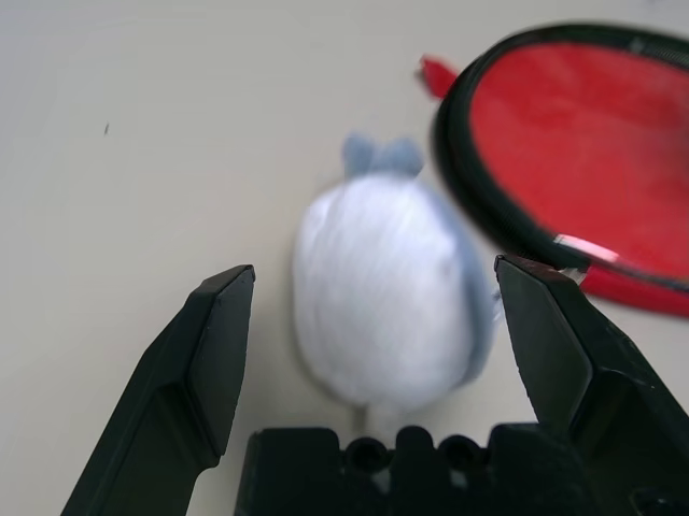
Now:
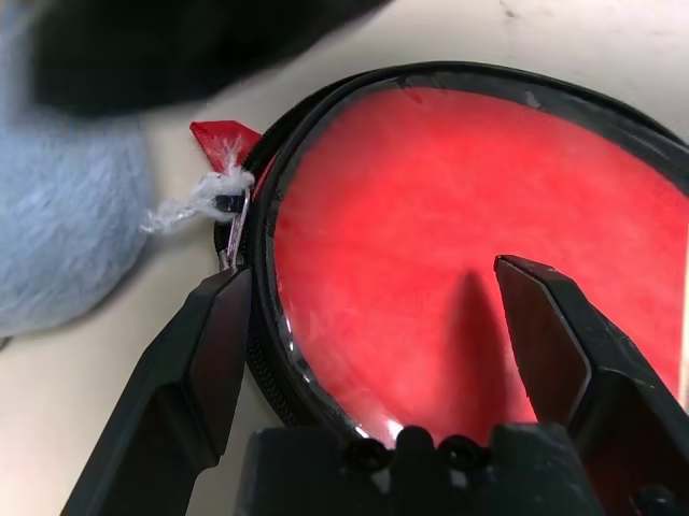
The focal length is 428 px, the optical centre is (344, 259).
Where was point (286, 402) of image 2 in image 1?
[494, 196]
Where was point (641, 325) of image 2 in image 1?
out of view
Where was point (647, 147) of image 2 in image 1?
out of view
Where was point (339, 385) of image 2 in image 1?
[524, 191]
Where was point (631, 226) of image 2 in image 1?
out of view
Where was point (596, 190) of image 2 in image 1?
out of view
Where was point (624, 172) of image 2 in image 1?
out of view
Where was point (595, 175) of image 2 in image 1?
out of view
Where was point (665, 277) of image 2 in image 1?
out of view
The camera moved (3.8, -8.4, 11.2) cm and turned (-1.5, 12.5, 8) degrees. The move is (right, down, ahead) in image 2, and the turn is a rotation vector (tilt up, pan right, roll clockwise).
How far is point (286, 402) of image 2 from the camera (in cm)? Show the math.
Match in image 1: (494, 196)
Lens distortion: small
With the camera's turn undone = (494, 196) rotated by (1.5, -12.5, -8) degrees = (386, 175)
Disparity in y = 175 - 402 = -227 px
Pixels from centre = 175 - 259 = -84 px
Depth = (focal length * move down - pixels from centre * move ahead) / disparity = (428 * (-8.4) - (-84) * 11.2) / (-227) = (-3595.2 - (-940.8)) / (-227) = -2654.4 / (-227) = 11.7 cm
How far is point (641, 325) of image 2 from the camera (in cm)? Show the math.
Match in image 1: out of view, so can't triangulate
Depth ≈ 13.7 cm
